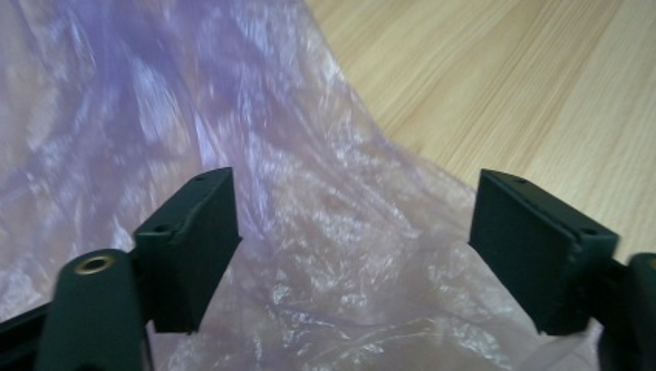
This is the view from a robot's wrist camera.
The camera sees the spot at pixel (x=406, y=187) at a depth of 0.139 m.
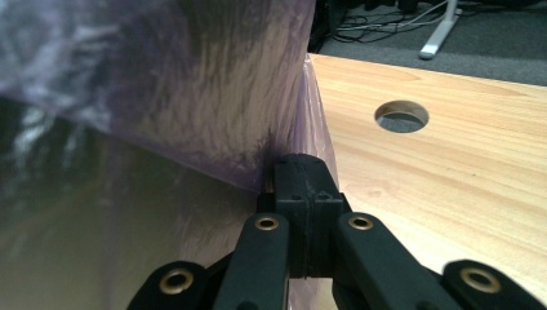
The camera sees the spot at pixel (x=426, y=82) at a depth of 0.304 m.
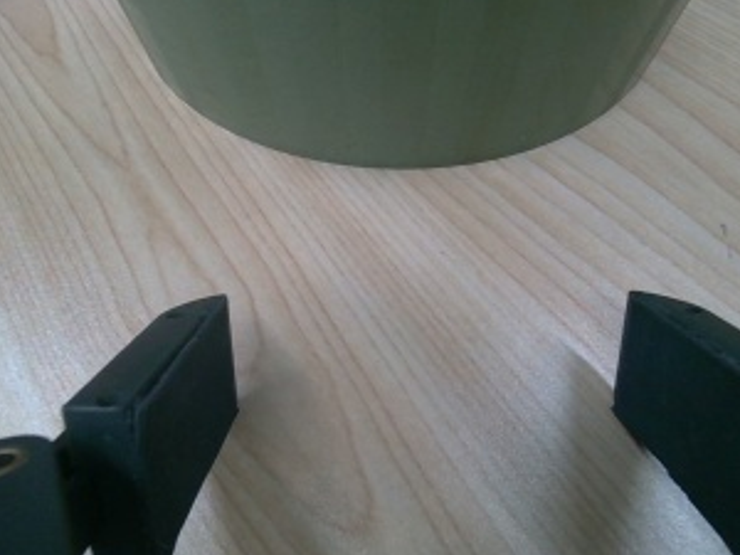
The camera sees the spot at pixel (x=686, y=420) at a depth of 0.071 m.
